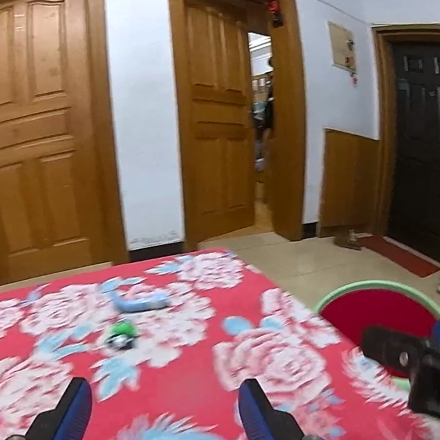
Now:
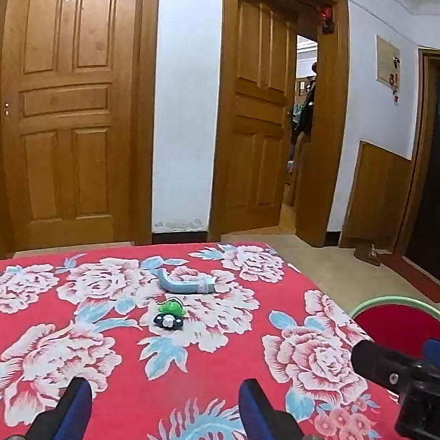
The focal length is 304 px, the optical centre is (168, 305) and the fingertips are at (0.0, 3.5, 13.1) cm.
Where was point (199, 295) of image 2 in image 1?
[152, 311]
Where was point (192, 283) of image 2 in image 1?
[145, 300]
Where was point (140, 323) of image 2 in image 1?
[94, 347]
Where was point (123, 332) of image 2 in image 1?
[79, 357]
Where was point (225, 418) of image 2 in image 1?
[173, 431]
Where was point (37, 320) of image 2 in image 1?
[3, 355]
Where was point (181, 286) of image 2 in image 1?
[134, 305]
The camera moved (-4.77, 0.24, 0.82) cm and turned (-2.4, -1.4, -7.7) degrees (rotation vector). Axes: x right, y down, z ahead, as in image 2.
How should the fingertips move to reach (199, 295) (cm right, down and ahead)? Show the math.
In image 1: (152, 311)
Lens distortion: small
Without the rotation = (152, 311) rotated by (2.4, 1.4, 7.7) degrees = (160, 297)
Parallax in x = 160 - 199 = -39 px
Pixels from centre = 160 - 168 = -8 px
Depth = (focal length * move right - pixels from centre * move ahead) / parallax = (304 * (-4.77) - (-8) * 0.82) / (-39) = (-1450.08 - (-6.56)) / (-39) = -1443.52 / (-39) = 37.0 cm
Right of the camera = (x - centre x) * depth / focal length = (199 - 168) * 37.0 / 304 = 3.8 cm
Down from the camera = (y - centre y) * depth / focal length = (295 - 305) * 37.0 / 304 = -1.2 cm
From the fingertips = (right, down, depth) - fingertips = (3.8, -1.2, 37.0) - (0.0, 3.5, 13.1) = (3.8, -4.7, 23.9) cm
Would closing now pinch that exact spot? no
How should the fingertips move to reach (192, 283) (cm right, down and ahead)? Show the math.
In image 1: (145, 300)
Lens distortion: small
Without the rotation = (145, 300) rotated by (2.4, 1.4, 7.7) degrees = (154, 285)
Parallax in x = 154 - 192 = -38 px
Pixels from centre = 154 - 168 = -14 px
Depth = (focal length * move right - pixels from centre * move ahead) / parallax = (304 * (-4.77) - (-14) * 0.82) / (-38) = (-1450.08 - (-11.48)) / (-38) = -1438.6 / (-38) = 37.9 cm
Right of the camera = (x - centre x) * depth / focal length = (192 - 168) * 37.9 / 304 = 3.0 cm
Down from the camera = (y - centre y) * depth / focal length = (283 - 305) * 37.9 / 304 = -2.7 cm
From the fingertips = (right, down, depth) - fingertips = (3.0, -2.7, 37.9) - (0.0, 3.5, 13.1) = (3.0, -6.2, 24.8) cm
Would closing now pinch that exact spot? no
